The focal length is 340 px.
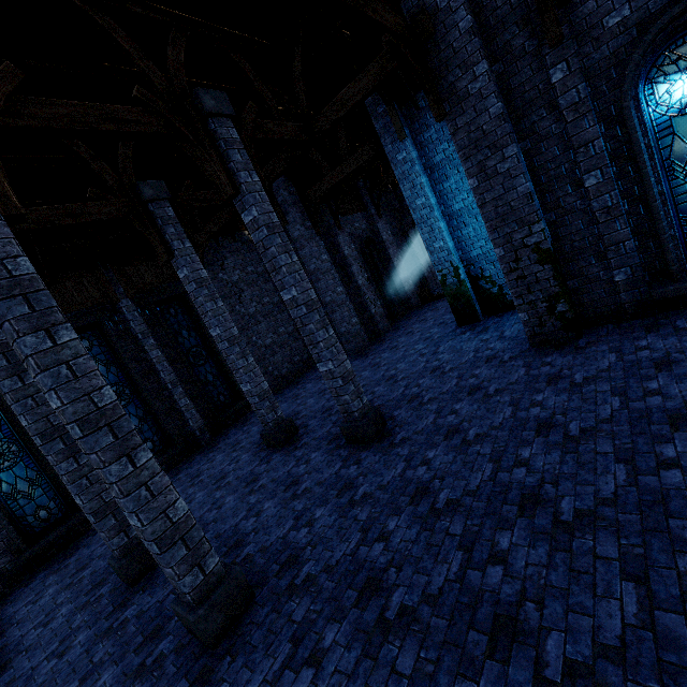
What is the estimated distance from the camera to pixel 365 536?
475cm

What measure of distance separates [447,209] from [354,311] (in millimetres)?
5845

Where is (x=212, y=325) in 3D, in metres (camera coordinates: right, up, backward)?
(-3.33, 0.45, -8.70)

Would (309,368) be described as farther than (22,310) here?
Yes

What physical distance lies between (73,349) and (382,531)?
442cm

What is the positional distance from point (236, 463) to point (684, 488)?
29.6 feet

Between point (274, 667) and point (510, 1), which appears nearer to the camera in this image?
point (274, 667)

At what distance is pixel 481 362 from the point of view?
8.42 metres

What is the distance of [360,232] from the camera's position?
17453mm

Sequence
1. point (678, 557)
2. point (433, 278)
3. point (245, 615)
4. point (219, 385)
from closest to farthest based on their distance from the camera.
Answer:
point (678, 557) → point (245, 615) → point (219, 385) → point (433, 278)

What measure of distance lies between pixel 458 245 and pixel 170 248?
851cm

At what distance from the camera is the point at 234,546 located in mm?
5895

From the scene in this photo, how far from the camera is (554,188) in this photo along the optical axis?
6848 millimetres

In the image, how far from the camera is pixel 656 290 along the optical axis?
6.35 metres

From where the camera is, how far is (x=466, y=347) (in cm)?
991

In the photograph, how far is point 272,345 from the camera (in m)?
15.6

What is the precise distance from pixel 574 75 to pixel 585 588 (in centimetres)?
769

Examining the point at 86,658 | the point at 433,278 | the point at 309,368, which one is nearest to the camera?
the point at 86,658

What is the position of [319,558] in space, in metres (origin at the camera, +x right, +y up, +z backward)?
(-0.33, -2.97, -4.74)

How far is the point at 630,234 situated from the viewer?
6.46 metres

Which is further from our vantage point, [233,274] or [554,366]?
[233,274]

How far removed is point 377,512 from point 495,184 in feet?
21.5

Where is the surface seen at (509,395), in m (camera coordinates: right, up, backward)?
(3.11, -0.98, -6.44)
